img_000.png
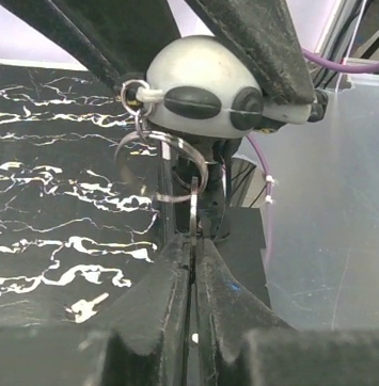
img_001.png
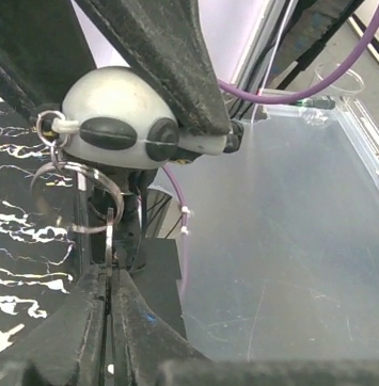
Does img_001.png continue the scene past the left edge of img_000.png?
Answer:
no
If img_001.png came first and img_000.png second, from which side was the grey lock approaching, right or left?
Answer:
left
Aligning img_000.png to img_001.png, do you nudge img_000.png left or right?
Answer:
left
